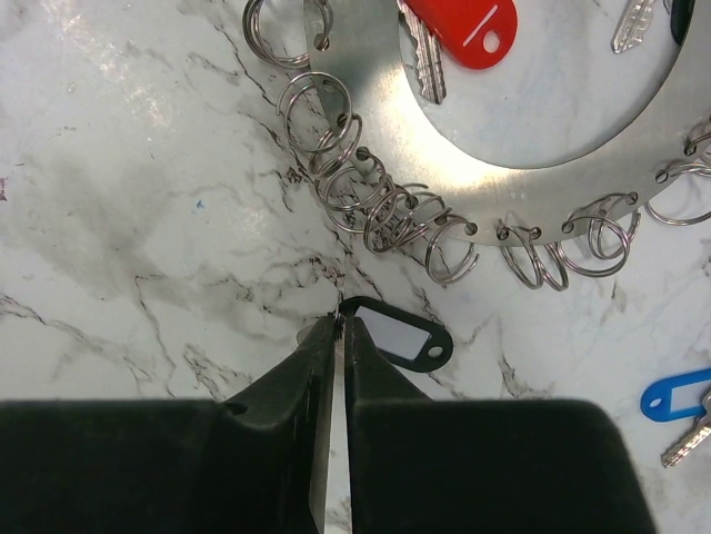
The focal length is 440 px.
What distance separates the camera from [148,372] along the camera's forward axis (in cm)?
16.6

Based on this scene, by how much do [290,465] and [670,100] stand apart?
15.6 centimetres

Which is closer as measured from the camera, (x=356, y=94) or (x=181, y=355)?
(x=356, y=94)

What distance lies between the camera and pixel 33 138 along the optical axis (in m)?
0.134

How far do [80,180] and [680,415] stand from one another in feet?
0.824

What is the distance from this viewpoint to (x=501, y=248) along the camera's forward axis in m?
0.155

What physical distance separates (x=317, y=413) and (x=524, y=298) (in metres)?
0.097

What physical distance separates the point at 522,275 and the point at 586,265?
0.026 meters

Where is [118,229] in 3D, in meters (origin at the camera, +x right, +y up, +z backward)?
(-0.081, 0.013, -0.146)

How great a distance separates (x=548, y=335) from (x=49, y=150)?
18.6 cm

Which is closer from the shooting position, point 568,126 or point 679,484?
point 568,126

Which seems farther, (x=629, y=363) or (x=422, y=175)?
(x=629, y=363)

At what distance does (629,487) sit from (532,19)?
13.8cm

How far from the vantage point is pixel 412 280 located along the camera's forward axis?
0.158 meters

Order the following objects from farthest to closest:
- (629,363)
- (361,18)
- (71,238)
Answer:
(629,363) > (71,238) > (361,18)

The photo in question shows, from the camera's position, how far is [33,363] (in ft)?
0.533

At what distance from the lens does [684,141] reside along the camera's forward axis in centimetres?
14.2

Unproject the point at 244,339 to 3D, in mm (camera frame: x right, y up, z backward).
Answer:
(-43, -26, -163)

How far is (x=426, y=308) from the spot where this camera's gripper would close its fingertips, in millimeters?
34

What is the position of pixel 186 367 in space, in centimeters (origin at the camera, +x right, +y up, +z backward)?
(-6.6, -3.8, -16.6)

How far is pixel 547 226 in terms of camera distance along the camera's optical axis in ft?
0.493

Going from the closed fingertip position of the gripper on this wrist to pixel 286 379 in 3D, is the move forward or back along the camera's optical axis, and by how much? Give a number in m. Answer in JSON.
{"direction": "back", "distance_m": 0.057}

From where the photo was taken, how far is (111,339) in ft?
0.526

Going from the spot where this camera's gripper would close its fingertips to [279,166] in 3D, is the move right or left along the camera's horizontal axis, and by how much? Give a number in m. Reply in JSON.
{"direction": "left", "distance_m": 0.020}

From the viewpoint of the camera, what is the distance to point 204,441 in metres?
0.038

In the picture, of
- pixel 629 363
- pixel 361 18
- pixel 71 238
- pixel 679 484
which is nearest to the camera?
pixel 361 18

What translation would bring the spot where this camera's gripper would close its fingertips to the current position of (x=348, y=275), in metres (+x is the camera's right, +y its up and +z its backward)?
(0.002, 0.018, -0.007)
